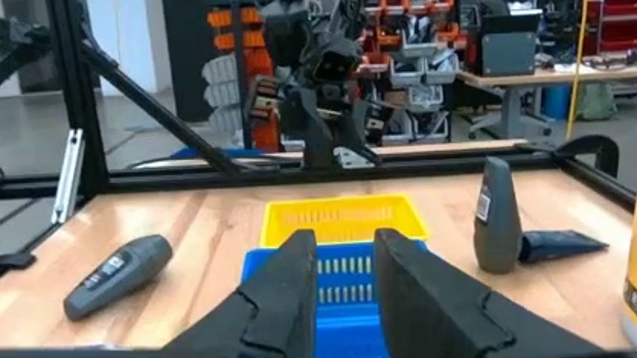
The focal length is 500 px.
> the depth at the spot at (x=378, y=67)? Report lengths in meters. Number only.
2.323
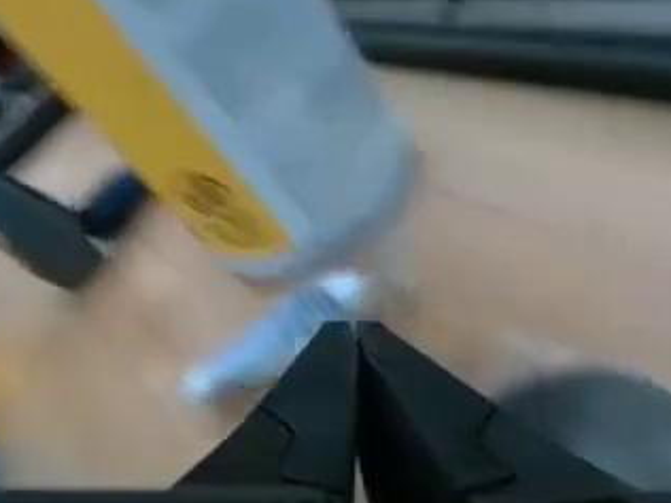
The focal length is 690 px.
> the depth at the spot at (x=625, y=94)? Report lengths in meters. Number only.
0.282
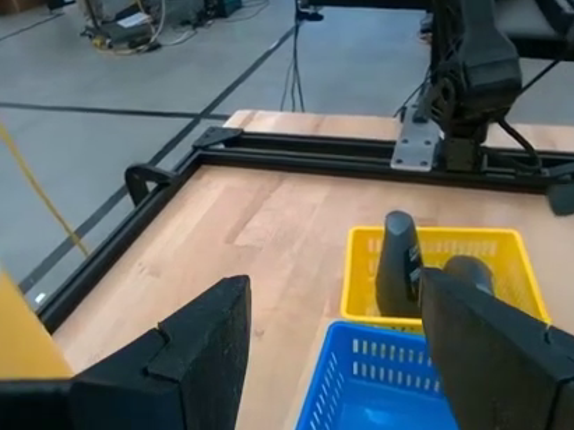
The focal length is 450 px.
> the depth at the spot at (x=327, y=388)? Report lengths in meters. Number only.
0.327
